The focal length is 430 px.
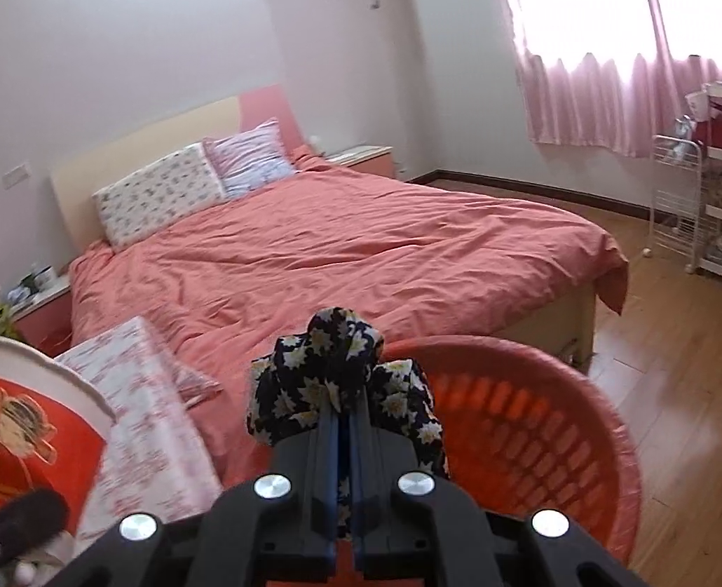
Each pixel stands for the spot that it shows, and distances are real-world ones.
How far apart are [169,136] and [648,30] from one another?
8.554 ft

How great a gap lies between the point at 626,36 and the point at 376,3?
1.831 m

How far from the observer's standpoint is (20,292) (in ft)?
5.892

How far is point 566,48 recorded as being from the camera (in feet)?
6.250

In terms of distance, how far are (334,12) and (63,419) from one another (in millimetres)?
3098

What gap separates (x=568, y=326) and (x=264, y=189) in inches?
65.67

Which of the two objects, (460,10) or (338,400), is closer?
(338,400)

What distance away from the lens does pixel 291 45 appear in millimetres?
2453

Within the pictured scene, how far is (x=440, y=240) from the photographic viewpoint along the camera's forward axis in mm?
1179

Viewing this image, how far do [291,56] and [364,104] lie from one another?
0.639 meters

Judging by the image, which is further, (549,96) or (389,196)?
(549,96)

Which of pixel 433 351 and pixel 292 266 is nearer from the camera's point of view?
pixel 433 351

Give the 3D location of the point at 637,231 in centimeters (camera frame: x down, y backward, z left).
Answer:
(-33.1, -192.1, -146.2)

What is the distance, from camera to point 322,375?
120 millimetres

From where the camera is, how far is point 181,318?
3.555ft

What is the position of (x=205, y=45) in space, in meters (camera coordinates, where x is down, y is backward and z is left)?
(-1.505, -2.169, 0.925)

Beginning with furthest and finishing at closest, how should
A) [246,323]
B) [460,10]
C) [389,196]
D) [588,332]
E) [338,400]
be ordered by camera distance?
[460,10] > [389,196] > [588,332] > [246,323] > [338,400]

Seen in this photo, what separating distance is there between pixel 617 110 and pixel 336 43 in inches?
73.39

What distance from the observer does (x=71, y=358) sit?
0.488 m

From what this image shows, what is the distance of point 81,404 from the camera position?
6.40 inches

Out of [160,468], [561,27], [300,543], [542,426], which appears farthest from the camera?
[561,27]

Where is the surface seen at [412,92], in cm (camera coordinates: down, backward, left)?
(-153.3, -302.8, -40.4)

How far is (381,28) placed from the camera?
2736 millimetres
